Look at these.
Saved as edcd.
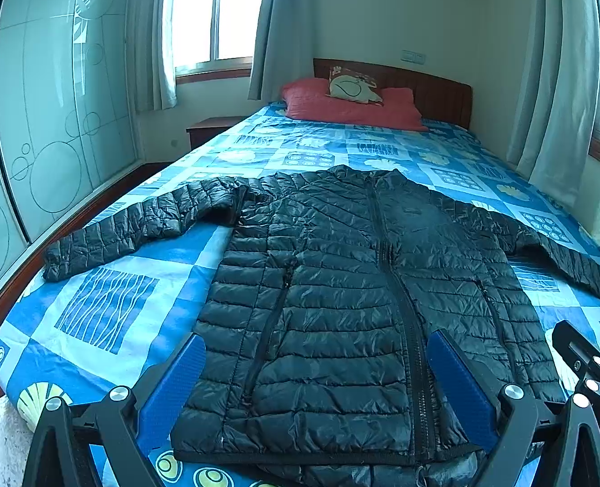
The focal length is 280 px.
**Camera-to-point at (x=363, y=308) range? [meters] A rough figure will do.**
0.33 meters

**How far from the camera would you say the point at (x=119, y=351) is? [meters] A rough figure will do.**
0.28 meters

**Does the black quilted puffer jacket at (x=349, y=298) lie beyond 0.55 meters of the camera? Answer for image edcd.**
no

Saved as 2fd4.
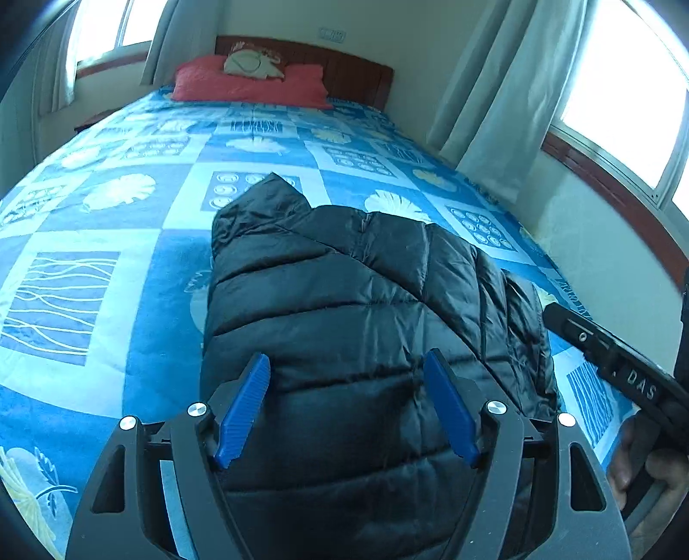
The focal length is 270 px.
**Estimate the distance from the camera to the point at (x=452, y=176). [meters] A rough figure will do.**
0.79 meters

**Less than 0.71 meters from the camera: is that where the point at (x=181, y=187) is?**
yes

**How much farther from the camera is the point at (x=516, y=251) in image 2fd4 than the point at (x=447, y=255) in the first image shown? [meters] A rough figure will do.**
0.10 meters

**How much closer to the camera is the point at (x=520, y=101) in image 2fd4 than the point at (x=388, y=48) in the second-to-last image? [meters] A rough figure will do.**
1.07 meters

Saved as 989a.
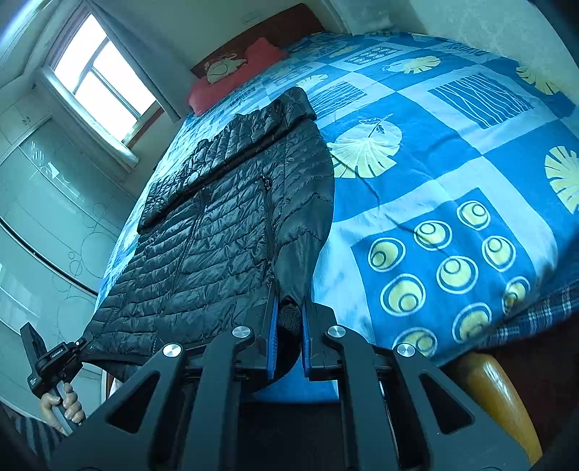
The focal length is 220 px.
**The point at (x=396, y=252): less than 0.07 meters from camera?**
no

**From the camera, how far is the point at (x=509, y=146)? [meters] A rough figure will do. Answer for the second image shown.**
0.55 meters

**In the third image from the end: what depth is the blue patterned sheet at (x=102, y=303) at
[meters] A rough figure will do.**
0.34 meters

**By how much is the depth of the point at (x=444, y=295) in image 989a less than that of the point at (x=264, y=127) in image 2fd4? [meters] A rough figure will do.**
0.50 meters

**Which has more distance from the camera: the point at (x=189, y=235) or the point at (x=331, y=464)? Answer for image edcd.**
the point at (x=189, y=235)

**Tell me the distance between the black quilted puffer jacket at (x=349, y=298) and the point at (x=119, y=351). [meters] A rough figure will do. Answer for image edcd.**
0.31 meters

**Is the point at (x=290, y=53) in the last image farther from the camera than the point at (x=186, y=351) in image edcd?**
yes

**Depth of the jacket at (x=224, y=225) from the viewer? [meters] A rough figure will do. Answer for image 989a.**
0.29 meters

